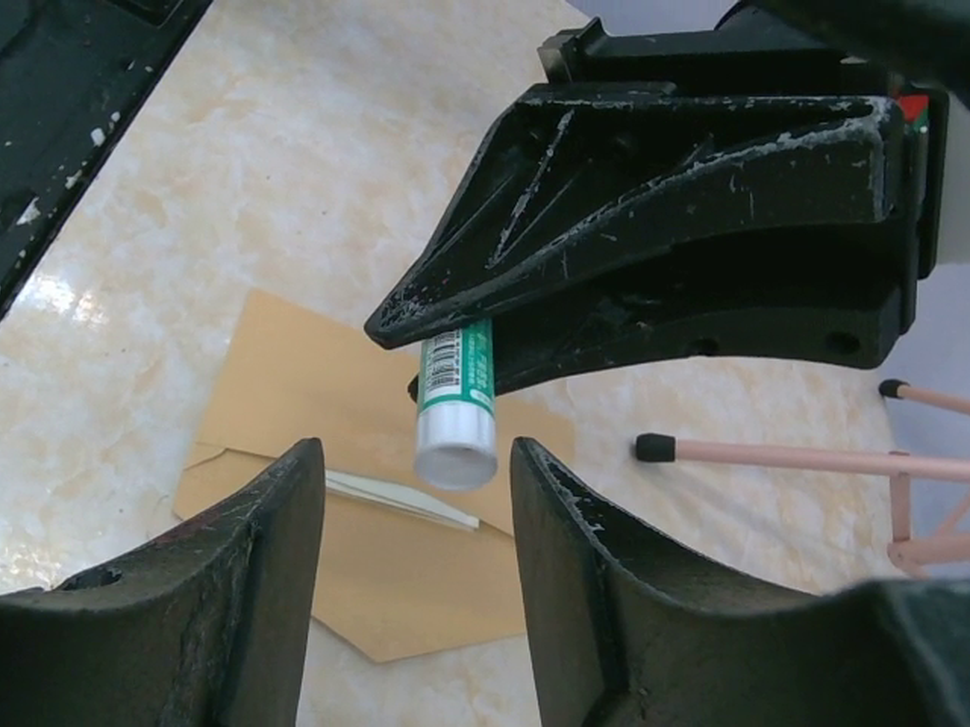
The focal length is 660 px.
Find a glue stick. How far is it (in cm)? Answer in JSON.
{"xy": [455, 465], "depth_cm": 15.1}
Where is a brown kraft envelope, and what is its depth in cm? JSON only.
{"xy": [419, 579], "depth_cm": 33.1}
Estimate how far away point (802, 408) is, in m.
0.58
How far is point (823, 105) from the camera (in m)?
0.13
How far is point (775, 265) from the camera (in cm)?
16.3
